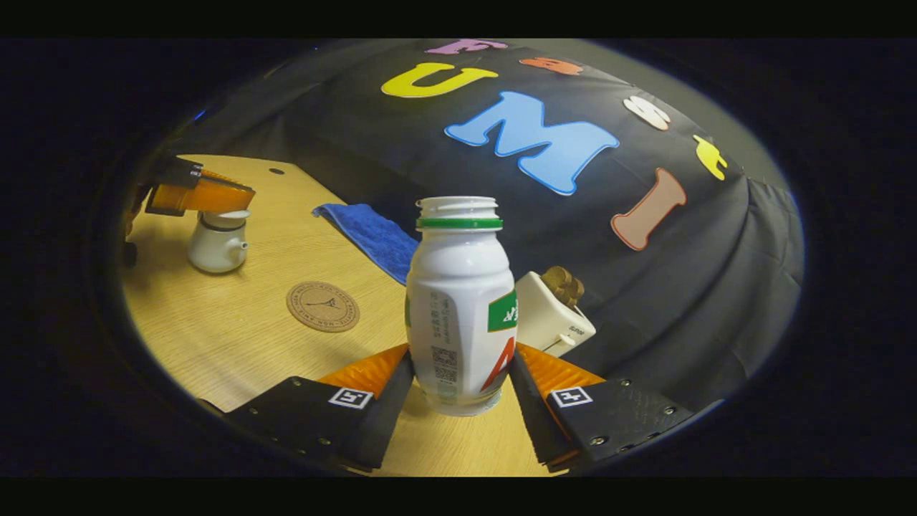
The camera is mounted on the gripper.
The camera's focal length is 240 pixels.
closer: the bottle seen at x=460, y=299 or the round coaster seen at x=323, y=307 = bottle
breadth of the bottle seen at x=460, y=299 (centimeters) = 5.2
